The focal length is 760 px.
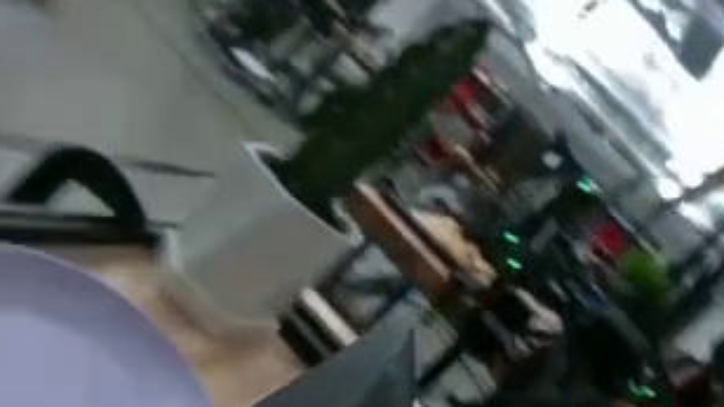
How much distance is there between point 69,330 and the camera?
1.842 ft

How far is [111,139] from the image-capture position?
2.988 meters

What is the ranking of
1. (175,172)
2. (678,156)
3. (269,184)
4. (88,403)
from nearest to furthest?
(88,403) < (269,184) < (175,172) < (678,156)

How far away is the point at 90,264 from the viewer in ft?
2.191

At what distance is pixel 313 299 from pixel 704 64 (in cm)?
397.4

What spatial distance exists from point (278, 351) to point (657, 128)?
4.045 metres

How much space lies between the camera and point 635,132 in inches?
172.42

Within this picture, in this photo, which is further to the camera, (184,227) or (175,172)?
(175,172)

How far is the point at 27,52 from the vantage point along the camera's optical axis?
3.061 metres

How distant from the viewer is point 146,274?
0.723 meters

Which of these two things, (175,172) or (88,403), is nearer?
(88,403)

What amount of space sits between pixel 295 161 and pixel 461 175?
3.905m

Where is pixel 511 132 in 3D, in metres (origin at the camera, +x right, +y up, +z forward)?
(0.918, 0.432, 4.599)

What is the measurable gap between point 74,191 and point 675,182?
162.24 inches

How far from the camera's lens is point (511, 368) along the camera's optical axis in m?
0.628

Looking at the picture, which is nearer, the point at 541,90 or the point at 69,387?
the point at 69,387

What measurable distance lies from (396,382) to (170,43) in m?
4.526

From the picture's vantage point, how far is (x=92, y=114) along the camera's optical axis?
3.047m

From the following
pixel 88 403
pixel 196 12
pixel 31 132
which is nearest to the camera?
pixel 88 403

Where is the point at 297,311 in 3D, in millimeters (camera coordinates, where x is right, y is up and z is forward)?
(-67, -120, 872)

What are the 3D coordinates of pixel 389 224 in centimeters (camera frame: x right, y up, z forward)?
(6.9, -5.0, 177.7)

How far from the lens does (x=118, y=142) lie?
9.919 feet

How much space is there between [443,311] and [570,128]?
3.065m
